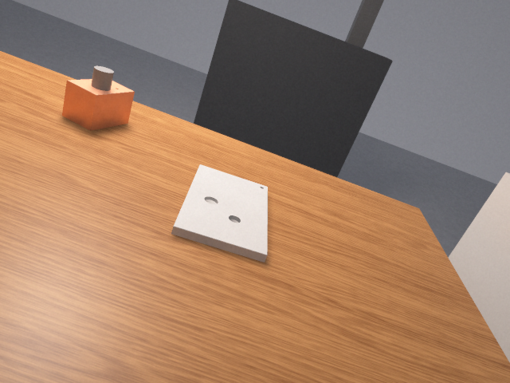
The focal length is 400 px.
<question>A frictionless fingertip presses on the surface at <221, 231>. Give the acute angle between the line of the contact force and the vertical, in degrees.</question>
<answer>0</answer>
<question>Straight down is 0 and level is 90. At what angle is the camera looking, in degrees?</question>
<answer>66</answer>
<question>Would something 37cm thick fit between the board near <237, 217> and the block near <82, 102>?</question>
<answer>No</answer>
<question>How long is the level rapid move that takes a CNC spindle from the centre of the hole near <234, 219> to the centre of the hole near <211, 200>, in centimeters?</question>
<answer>5</answer>
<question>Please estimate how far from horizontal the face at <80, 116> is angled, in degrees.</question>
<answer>90</answer>
